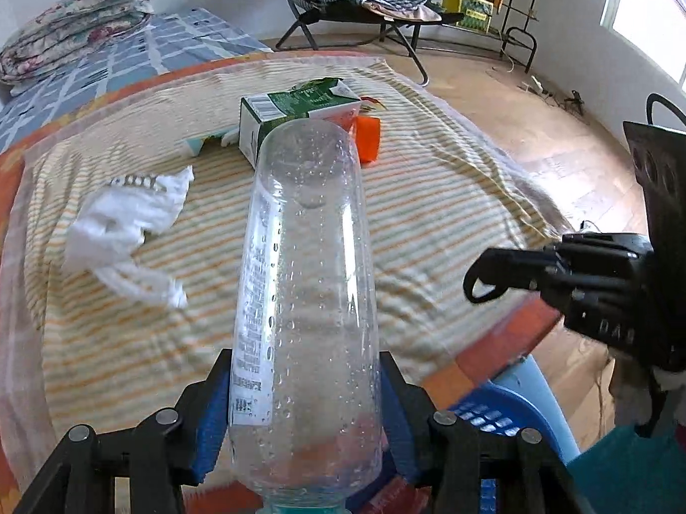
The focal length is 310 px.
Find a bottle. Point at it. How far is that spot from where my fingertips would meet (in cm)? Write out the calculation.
Where the fingertips would meet: at (302, 359), depth ≈ 13.1 cm
Bottle: at (307, 283), depth ≈ 10.8 cm
Ahead = object depth - fingertip depth = 10.8 - 13.1 = -2.3 cm
Right of the fingertips ≈ 0.2 cm
Down from the fingertips ≈ -3.3 cm
Total distance = √(ahead² + right² + down²) = √((-2.3)² + 0.2² + (-3.3)²) = 4.0 cm
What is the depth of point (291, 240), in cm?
11.5
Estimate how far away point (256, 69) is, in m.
0.407
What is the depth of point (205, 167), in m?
0.275
